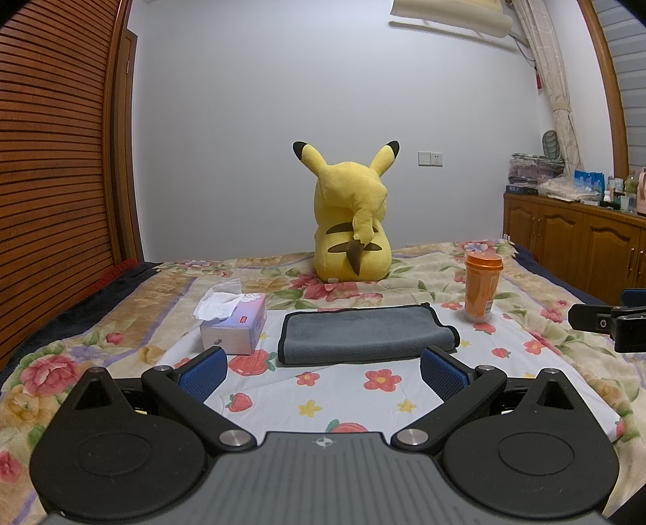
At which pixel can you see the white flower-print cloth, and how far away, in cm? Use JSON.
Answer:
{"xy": [343, 400], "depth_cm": 37.4}

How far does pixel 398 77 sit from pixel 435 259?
1338 mm

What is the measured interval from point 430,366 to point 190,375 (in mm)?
104

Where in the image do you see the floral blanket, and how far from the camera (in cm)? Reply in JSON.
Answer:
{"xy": [121, 319], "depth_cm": 58.3}

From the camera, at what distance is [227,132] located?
5.354ft

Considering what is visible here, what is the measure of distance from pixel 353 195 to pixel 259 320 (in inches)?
17.22

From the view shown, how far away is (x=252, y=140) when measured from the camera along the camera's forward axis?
166.2 centimetres

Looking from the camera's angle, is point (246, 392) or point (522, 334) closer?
point (246, 392)

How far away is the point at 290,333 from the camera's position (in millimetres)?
537

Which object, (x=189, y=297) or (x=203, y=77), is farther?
(x=203, y=77)

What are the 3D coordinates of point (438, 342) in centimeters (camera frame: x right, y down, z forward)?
(18.4, 10.2, 46.2)

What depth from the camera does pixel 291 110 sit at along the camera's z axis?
1618 millimetres

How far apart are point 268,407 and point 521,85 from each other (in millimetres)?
2532

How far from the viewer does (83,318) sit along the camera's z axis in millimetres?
534

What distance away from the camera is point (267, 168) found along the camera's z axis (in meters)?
1.723

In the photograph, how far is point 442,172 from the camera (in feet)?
5.814

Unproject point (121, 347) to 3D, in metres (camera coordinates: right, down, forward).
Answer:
(-0.411, 0.136, 0.489)

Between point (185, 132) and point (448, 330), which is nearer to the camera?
point (448, 330)

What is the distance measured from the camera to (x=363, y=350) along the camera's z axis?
0.460 m
